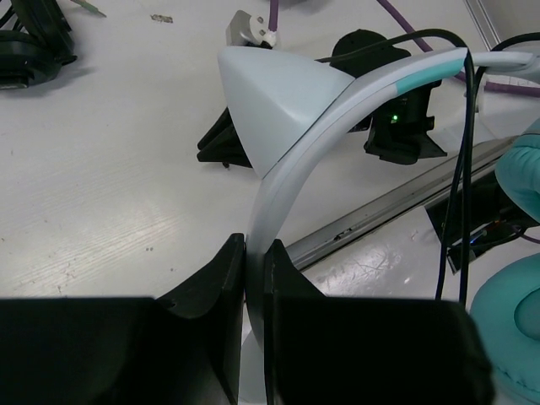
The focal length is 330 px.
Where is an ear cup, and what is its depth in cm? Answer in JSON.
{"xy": [42, 17], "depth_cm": 38.1}
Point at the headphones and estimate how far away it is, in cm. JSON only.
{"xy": [32, 56], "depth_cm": 38.1}
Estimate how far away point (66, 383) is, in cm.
2.9
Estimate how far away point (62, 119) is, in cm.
43.6
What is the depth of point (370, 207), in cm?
53.4
